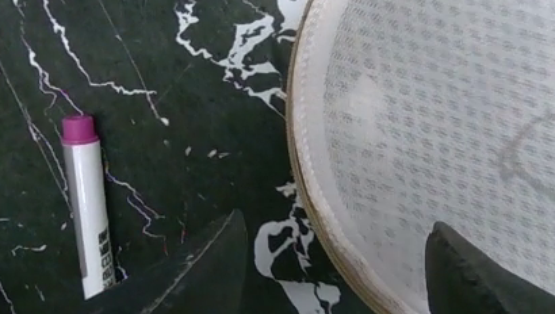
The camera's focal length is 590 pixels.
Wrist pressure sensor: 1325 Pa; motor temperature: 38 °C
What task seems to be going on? The open gripper seems to be moving over a table, perhaps to pick up or place something.
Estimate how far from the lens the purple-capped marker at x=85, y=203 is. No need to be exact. 19 centimetres.
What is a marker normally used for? It is normally used for writing or drawing.
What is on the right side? A round, white textured surface with a tan rim
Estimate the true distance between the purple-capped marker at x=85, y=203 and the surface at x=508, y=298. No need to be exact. 14 centimetres.
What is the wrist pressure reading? The wrist pressure reading is 1325 Pa.
